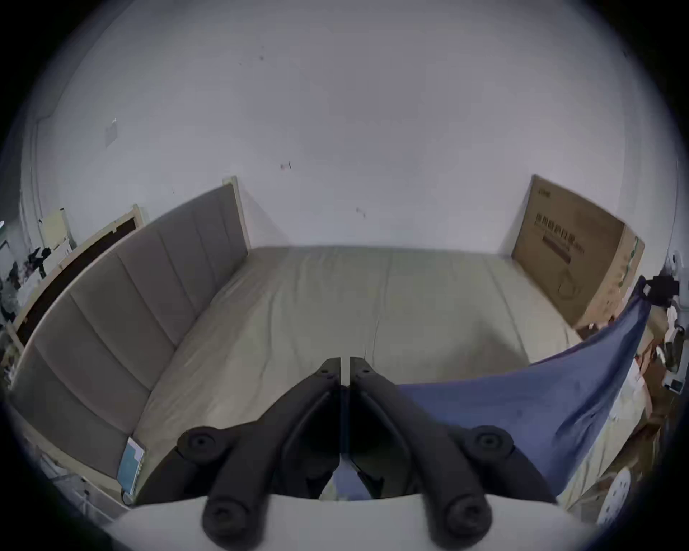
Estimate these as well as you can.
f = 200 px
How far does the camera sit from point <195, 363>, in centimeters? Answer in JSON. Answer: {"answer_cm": 43.7}
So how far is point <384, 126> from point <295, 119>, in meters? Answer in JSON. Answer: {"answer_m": 0.365}
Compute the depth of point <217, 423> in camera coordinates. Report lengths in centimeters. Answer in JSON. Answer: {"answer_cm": 31.7}
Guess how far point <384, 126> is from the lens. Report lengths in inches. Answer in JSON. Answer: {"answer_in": 26.4}
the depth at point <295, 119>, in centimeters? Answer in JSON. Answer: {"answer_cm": 66.2}
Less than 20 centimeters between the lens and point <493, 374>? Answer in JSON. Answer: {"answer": false}
